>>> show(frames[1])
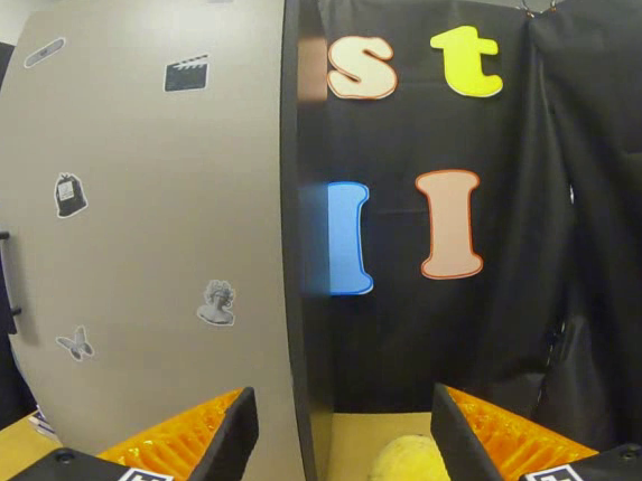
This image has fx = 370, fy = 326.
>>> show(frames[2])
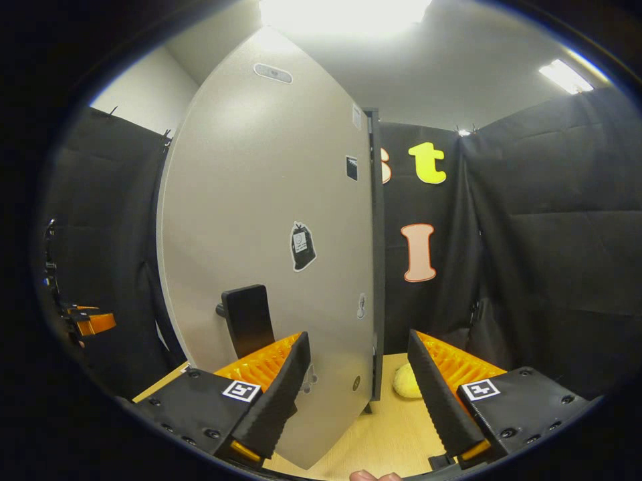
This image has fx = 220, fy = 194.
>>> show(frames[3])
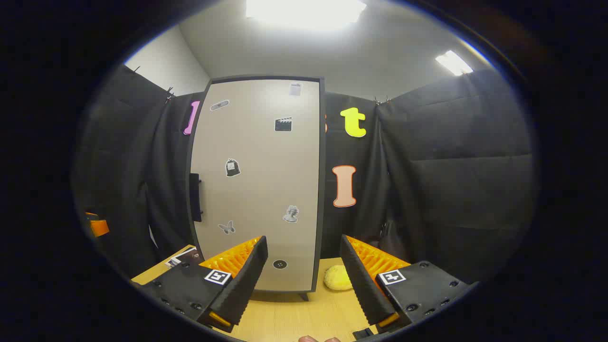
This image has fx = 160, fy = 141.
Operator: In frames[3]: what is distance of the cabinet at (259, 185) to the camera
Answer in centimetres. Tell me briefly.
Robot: Around 36.9 centimeters.
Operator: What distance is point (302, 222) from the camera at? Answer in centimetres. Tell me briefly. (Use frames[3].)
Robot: Around 37.9 centimeters.
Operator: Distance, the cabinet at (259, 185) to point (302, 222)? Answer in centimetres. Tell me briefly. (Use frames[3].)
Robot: Roughly 15.7 centimeters.
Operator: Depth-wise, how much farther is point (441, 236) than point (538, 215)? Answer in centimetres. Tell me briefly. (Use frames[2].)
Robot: 45.0 centimeters behind.
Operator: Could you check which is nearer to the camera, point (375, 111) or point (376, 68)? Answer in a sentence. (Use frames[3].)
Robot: The nearer one is point (375, 111).
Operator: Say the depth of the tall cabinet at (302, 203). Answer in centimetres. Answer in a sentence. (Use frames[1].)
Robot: The camera is 36.3 centimeters from the tall cabinet at (302, 203).
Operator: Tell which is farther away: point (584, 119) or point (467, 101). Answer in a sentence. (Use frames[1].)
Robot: Point (467, 101) lies farther out.
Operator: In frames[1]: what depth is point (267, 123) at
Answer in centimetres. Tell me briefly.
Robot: Looks like 33.2 centimeters.
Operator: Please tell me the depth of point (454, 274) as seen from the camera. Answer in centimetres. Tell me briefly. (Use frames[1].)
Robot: 85.1 centimeters or so.
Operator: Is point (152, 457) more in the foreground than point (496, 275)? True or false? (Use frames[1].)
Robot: True.
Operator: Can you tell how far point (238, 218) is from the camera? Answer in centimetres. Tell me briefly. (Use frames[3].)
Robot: 36.4 centimeters or so.
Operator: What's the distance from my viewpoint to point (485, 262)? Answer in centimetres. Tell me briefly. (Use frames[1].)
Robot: Depth: 83.9 centimeters.
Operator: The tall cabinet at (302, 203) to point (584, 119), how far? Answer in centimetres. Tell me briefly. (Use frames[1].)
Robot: 73.7 centimeters or so.
